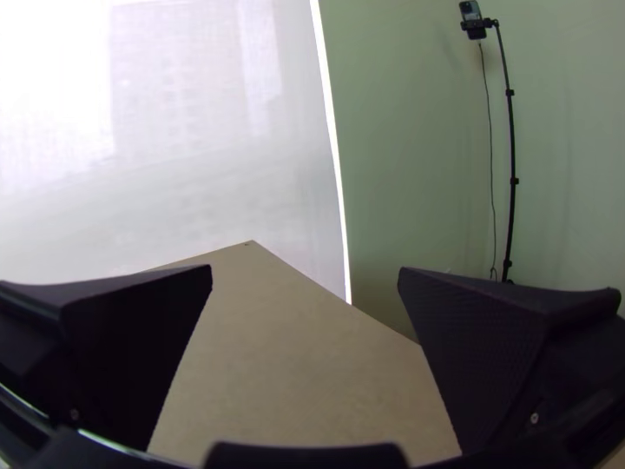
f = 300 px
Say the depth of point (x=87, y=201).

approximately 17.6 inches

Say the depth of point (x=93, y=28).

approximately 14.1 inches

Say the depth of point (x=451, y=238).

approximately 43.3 inches

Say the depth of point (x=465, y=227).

approximately 45.4 inches

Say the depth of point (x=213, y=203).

approximately 23.3 inches

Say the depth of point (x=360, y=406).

approximately 8.2 inches

